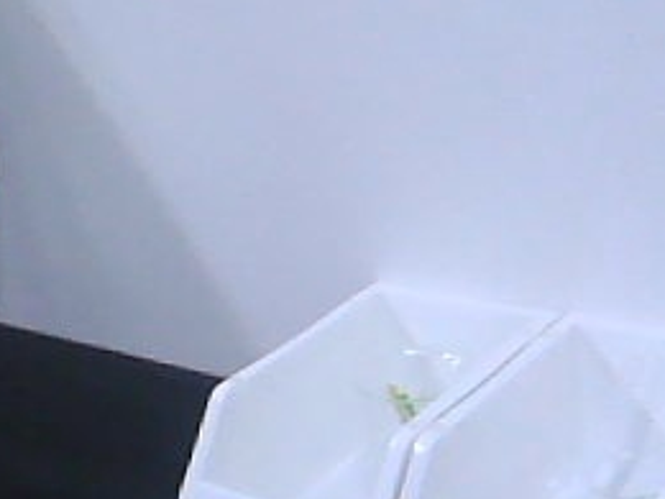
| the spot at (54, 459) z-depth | 97.7 centimetres |
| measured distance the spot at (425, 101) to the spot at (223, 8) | 18.0 centimetres |
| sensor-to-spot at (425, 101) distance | 85.6 centimetres |
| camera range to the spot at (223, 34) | 94.1 centimetres |
